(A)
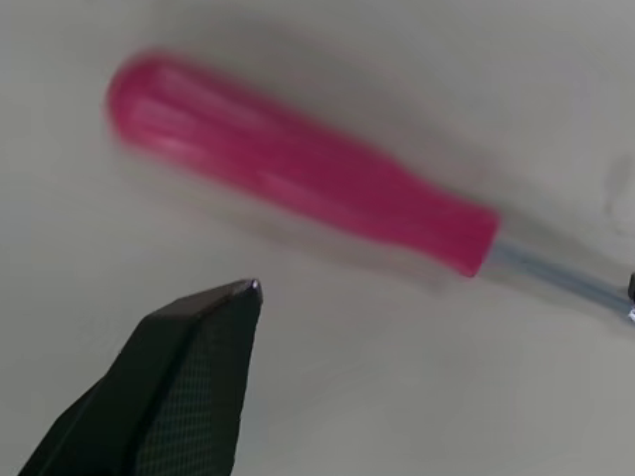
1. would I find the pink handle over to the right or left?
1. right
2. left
2. left
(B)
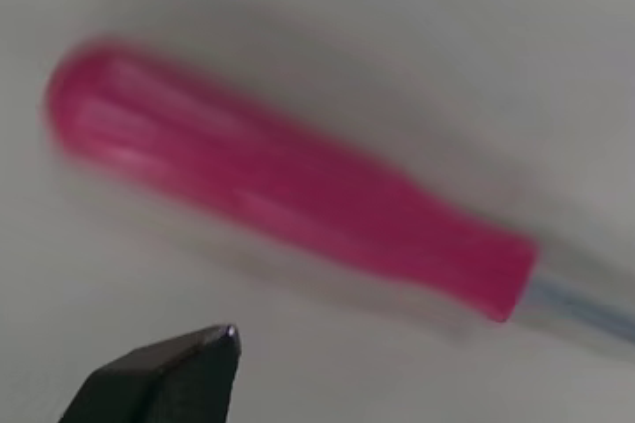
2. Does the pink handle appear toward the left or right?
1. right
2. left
2. left
